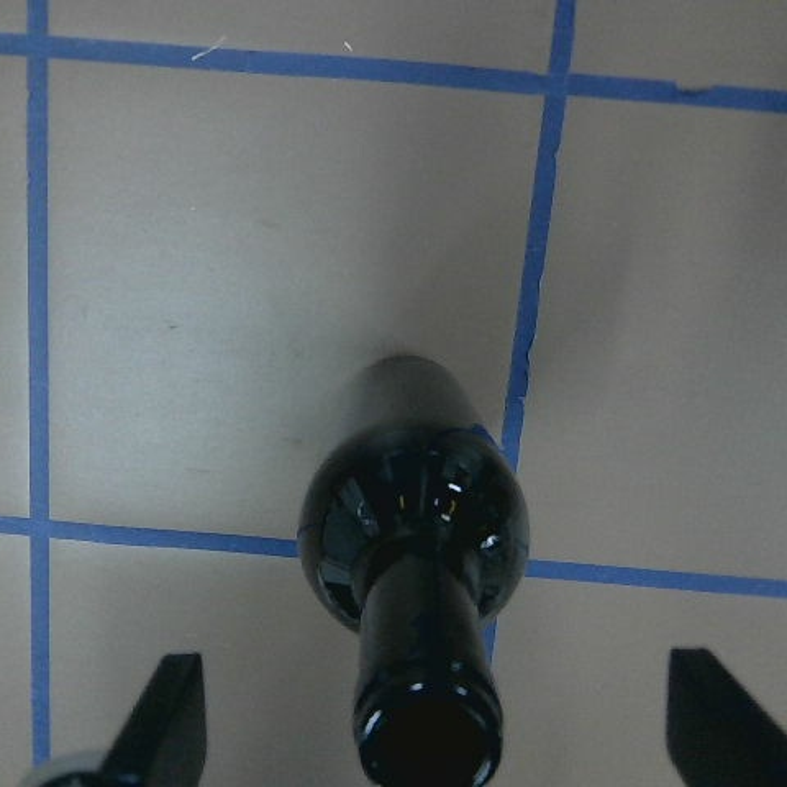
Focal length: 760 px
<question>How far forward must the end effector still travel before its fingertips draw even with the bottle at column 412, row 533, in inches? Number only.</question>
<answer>1.9</answer>
